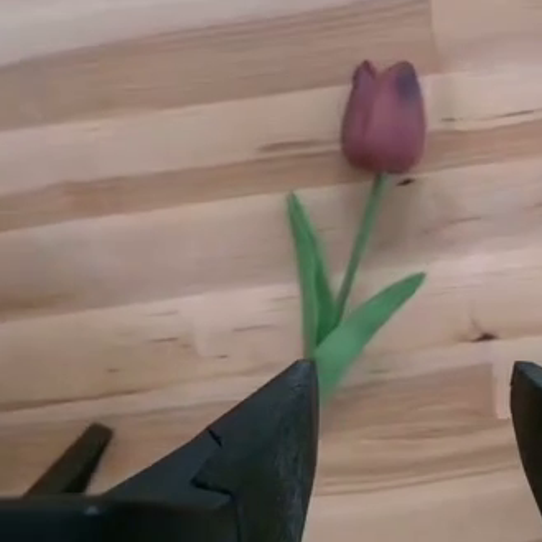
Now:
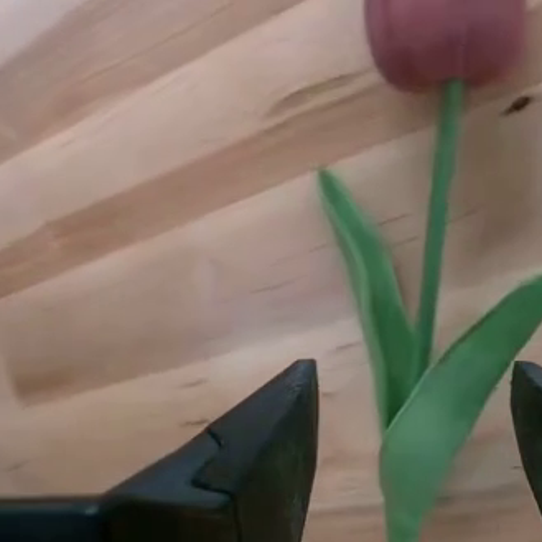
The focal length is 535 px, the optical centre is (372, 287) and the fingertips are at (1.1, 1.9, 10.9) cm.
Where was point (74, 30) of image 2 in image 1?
[115, 54]
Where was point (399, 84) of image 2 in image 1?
[354, 165]
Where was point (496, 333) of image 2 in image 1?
[386, 302]
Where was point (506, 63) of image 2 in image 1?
[410, 166]
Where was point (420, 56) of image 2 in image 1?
[376, 159]
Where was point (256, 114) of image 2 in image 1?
[248, 149]
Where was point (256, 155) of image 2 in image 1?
[243, 173]
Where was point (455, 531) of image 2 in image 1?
[332, 409]
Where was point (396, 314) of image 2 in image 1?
[322, 283]
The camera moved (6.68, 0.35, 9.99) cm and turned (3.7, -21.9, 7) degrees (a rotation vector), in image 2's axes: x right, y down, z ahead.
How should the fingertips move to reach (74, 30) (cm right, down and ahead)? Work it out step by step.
In image 1: (115, 54)
Lens distortion: small
With the camera's turn undone = (115, 54) rotated by (-3.7, 21.9, -7) degrees = (319, 133)
Shift in x = 319 − 74 = 245 px
Pixels from centre = 319 − 372 = -53 px
Depth = (focal length × move right − pixels from centre × move ahead) / shift = (535 × 6.68 − (-53) × 9.99) / 245 = (3573.8 − (-529.47)) / 245 = 4103.27 / 245 = 16.7 cm
Right of the camera ≈ -9.4 cm
Down from the camera ≈ -8.2 cm
From the fingertips = (right, down, depth) − fingertips = (-9.4, -8.2, 16.7) − (1.1, 1.9, 10.9) = (-10.5, -10.1, 5.8) cm
Would closing now pinch that exact spot? no
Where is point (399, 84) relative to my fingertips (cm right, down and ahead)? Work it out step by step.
In image 1: (354, 165)
Lens distortion: small
With the camera's turn undone = (354, 165) rotated by (-3.7, 21.9, -7) degrees = (551, 186)
Shift in x = 551 − 399 = 152 px
Pixels from centre = 551 − 372 = 179 px
Depth = (focal length × move right − pixels from centre × move ahead) / shift = (535 × 6.68 − 179 × 9.99) / 152 = (3573.8 − 1788.21) / 152 = 1785.59 / 152 = 11.7 cm
Right of the camera = (x − centre x) × depth / focal length = (399 − 372) × 11.7 / 535 = 0.6 cm
Down from the camera = (y − centre y) × depth / focal length = (84 − 287) × 11.7 / 535 = -4.4 cm
From the fingertips = (right, down, depth) − fingertips = (0.6, -4.4, 11.7) − (1.1, 1.9, 10.9) = (-0.5, -6.3, 0.8) cm
Would closing now pinch that exact spot? no
